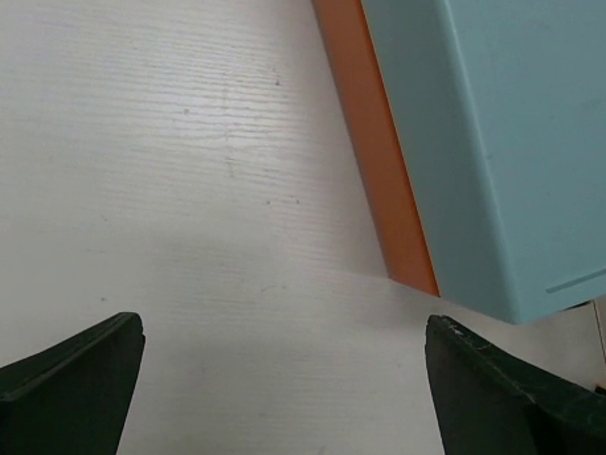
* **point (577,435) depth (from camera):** 6.5 cm
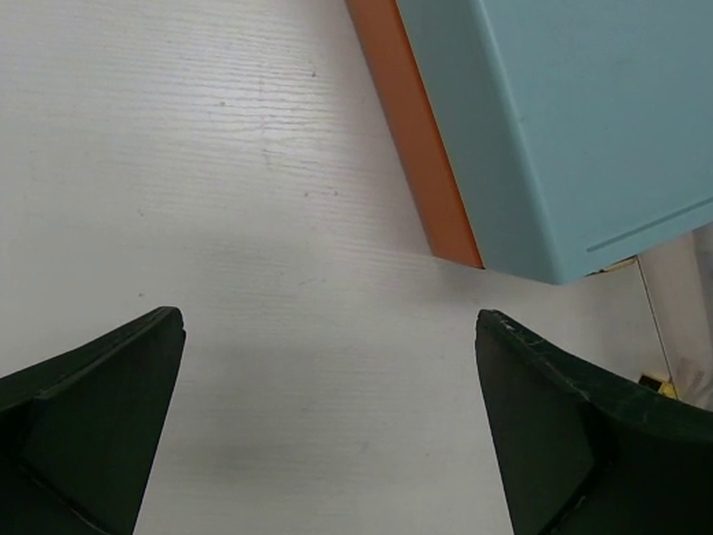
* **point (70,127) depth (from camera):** 30.5 cm
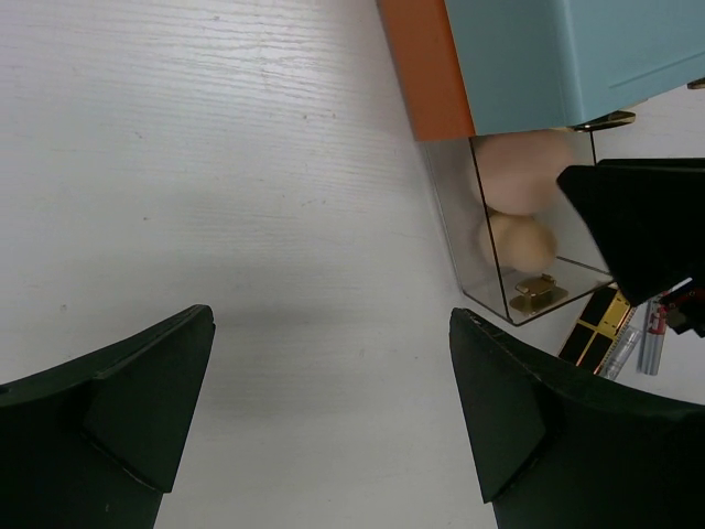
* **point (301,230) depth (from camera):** 28.8 cm
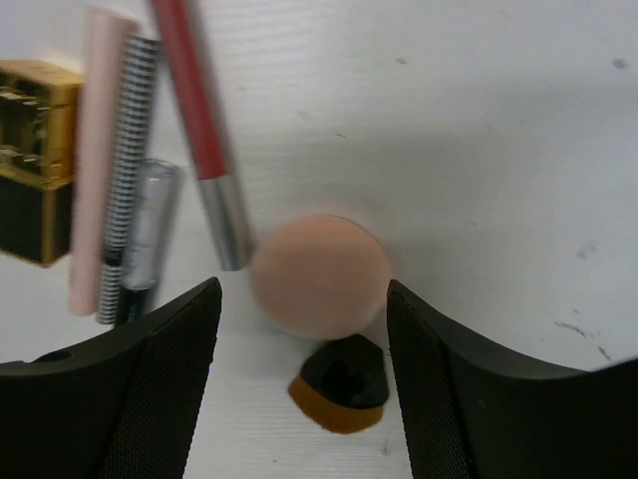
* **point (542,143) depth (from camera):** 13.9 cm
